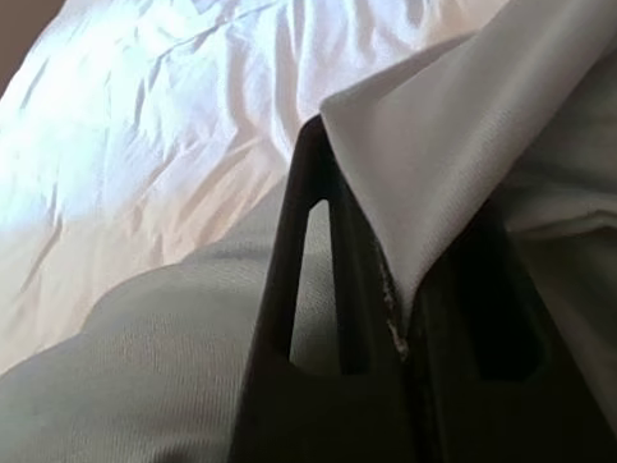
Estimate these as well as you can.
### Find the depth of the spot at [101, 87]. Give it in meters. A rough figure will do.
~1.31 meters

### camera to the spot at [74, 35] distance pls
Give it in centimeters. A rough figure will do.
~150 centimeters

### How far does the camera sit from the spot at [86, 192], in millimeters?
~1158 millimeters

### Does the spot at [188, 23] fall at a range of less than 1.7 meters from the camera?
yep

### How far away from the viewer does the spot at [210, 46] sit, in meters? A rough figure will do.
~1.16 meters

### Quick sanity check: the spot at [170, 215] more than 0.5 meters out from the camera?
yep

